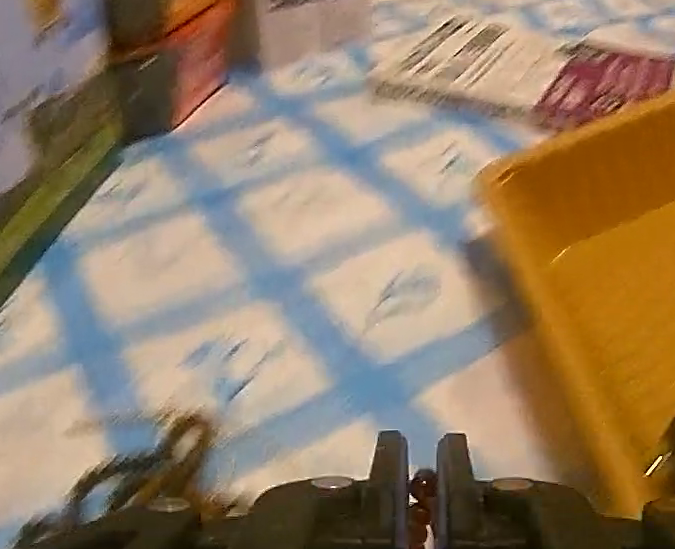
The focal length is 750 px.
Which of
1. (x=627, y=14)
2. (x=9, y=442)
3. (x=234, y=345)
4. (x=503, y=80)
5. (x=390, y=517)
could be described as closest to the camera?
(x=390, y=517)

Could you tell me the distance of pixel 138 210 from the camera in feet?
1.707

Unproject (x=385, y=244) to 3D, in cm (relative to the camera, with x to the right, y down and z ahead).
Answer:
(3.0, -1.9, 47.1)

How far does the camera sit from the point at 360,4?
0.725m

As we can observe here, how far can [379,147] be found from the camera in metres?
0.574

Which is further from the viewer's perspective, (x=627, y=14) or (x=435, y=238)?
(x=627, y=14)

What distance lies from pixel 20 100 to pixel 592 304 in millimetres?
372

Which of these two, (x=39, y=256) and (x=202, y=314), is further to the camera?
(x=39, y=256)

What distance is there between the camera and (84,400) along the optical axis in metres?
0.375

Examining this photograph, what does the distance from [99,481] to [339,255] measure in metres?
0.208

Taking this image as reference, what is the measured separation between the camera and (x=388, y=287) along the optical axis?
436mm

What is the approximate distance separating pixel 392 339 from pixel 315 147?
227mm

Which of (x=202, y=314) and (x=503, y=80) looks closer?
(x=202, y=314)

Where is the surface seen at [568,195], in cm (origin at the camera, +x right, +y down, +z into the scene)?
(13.9, -4.8, 43.5)

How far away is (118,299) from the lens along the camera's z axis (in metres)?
0.440

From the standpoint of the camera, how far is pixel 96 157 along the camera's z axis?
1.776 feet

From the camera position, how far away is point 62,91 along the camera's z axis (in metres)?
0.483

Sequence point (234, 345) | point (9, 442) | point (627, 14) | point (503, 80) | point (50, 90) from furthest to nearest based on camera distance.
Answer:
point (627, 14)
point (503, 80)
point (50, 90)
point (234, 345)
point (9, 442)

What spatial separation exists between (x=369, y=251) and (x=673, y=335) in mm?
192

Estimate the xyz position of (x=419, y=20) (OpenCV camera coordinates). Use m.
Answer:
(0.091, -0.295, 0.829)

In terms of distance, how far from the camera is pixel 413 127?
0.596 meters

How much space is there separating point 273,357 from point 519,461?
142 mm
